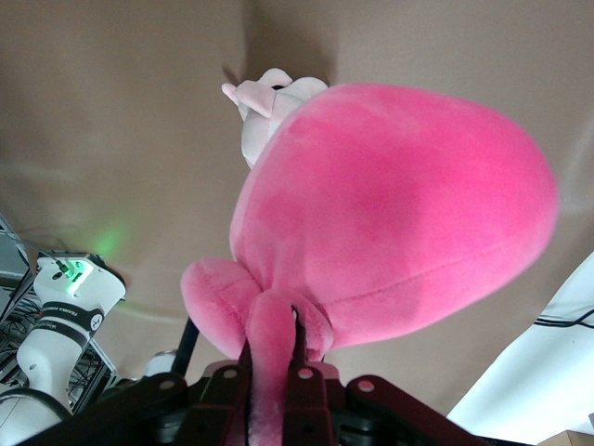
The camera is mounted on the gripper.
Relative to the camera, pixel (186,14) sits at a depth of 43.4 cm.
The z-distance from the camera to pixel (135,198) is 68.3 cm.
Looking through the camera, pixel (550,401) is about 104.4 cm away.
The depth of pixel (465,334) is 84.6 cm.
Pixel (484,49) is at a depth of 41.3 cm.
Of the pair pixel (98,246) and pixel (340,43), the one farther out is pixel (98,246).
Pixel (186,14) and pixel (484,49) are 35.6 cm apart.
